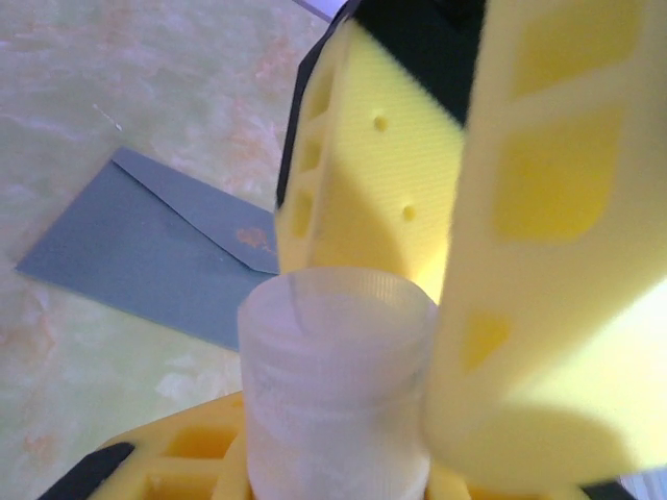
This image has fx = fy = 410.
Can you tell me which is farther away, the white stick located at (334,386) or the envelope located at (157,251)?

I think the envelope.

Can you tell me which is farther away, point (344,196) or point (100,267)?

I think point (100,267).

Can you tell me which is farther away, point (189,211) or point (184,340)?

I think point (189,211).

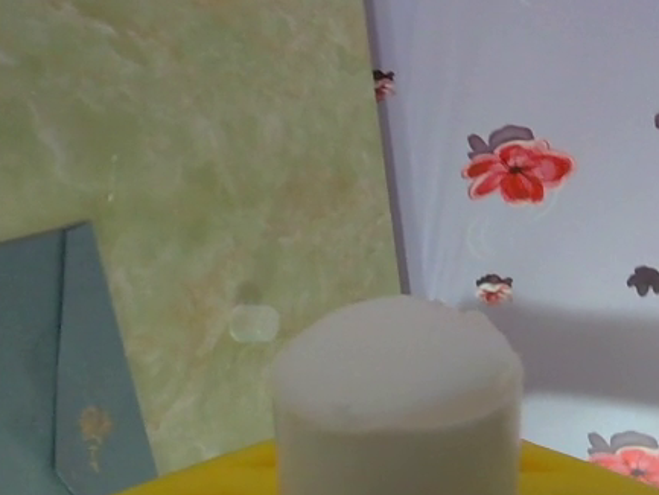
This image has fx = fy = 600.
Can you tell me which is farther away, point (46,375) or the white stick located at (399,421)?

I think point (46,375).

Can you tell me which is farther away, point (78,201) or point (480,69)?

I think point (480,69).

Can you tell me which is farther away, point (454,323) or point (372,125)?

I think point (372,125).

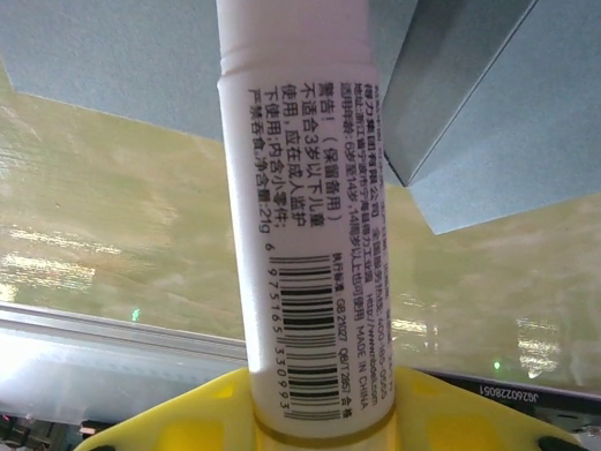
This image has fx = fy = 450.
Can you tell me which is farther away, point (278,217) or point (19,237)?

I think point (19,237).

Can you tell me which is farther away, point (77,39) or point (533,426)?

I think point (77,39).

